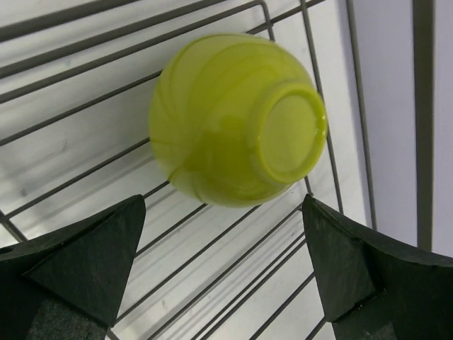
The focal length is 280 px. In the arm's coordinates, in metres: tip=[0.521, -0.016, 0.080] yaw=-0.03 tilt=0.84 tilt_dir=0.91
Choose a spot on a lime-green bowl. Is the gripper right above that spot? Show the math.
Lime-green bowl: pixel (238, 122)
Where the gripper would land: (222, 203)
Gap right in the image ≈ 0.000 m
Gap up in the image ≈ 0.044 m
Image right, in the arm's axes = (cos(yaw), sin(yaw)) = (cos(-0.03), sin(-0.03)) = (1.000, -0.030)
Image up, in the arm's axes = (-sin(yaw), cos(yaw)) = (0.030, 1.000)
Move = gap right · image right + gap up · image up = 0.000 · (1.000, -0.030) + 0.044 · (0.030, 1.000) = (0.001, 0.044) m
New position = tip + move = (0.521, -0.016) + (0.001, 0.044) = (0.522, 0.028) m
Distance to move = √(0.001² + 0.044²) = 0.044 m
Lined up (within 0.02 m)? 0.044 ≥ 0.02, so no
